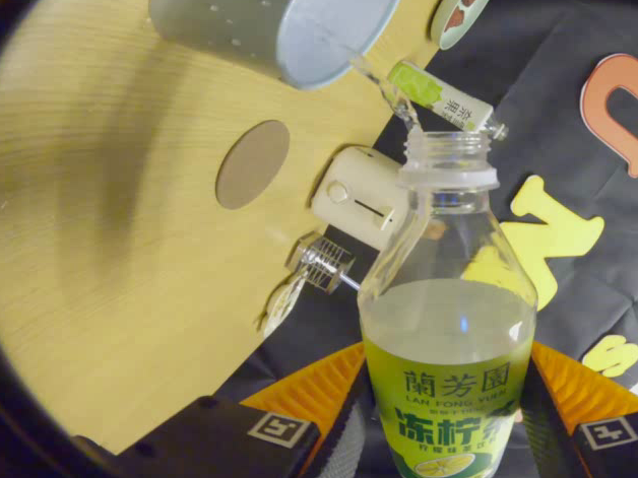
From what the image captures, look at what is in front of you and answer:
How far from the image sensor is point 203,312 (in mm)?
466

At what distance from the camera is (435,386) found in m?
0.086

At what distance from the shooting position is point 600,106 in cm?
48.0

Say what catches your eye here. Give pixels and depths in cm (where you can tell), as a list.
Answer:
- grey cup (281, 3)
- round brown coaster (253, 163): 36.1 cm
- thin stream (383, 89)
- small dish (464, 3)
- bottle (449, 318): 8.5 cm

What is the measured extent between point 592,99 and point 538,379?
786 millimetres

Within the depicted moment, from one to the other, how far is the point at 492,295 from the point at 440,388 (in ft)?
0.122

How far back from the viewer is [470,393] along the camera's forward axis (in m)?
0.083

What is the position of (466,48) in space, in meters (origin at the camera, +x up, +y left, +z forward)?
(0.482, -0.279, 0.544)

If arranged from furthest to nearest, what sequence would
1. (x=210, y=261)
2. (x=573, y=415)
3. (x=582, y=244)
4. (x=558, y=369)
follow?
(x=582, y=244), (x=210, y=261), (x=558, y=369), (x=573, y=415)

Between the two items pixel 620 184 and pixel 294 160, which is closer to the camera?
pixel 294 160

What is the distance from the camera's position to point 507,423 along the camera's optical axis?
9.4cm

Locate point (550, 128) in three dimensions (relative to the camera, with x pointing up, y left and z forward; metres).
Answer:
(0.290, -0.497, 0.556)

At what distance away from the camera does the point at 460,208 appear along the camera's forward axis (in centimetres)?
9.1

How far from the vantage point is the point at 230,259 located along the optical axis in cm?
46.0

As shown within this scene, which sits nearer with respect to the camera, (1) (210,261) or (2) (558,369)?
(2) (558,369)

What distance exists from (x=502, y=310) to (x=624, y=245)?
92.1cm

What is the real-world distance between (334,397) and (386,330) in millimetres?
35

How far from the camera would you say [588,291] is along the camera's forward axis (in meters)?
0.694
